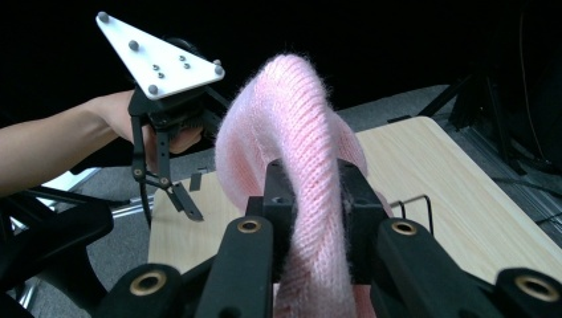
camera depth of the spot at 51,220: 49.5 cm
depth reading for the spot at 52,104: 103.0 cm
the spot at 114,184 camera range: 148.5 cm
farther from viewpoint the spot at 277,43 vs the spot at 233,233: the spot at 277,43
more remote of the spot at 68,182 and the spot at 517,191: the spot at 68,182
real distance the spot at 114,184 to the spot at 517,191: 189.3 cm
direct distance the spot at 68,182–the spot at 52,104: 59.0 cm
